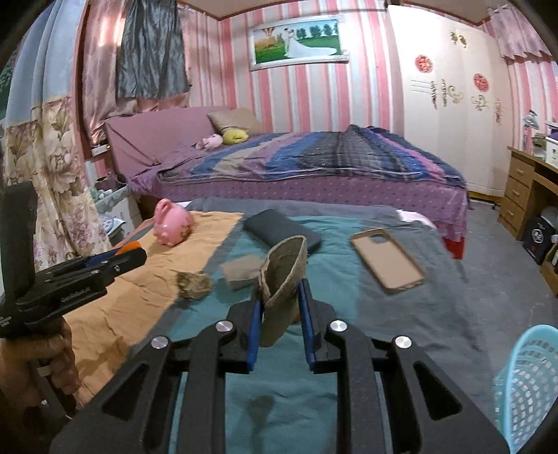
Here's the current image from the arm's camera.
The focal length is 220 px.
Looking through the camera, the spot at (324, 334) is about 76 mm away.
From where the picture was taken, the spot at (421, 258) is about 284 mm away.
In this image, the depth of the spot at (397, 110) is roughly 1910 mm.
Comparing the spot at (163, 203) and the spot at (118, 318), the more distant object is the spot at (163, 203).
